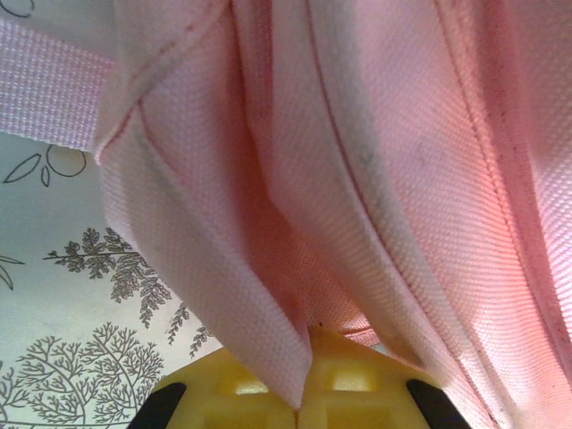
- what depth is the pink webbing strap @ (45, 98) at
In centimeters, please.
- 8.6 cm.
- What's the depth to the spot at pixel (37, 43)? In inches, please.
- 3.3 in.
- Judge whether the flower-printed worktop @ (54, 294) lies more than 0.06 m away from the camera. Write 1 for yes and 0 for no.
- 1
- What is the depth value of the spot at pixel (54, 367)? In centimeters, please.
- 10.3 cm.
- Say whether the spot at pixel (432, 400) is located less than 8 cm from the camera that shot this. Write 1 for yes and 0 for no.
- 1
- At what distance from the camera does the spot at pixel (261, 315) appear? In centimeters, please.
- 6.7 cm.
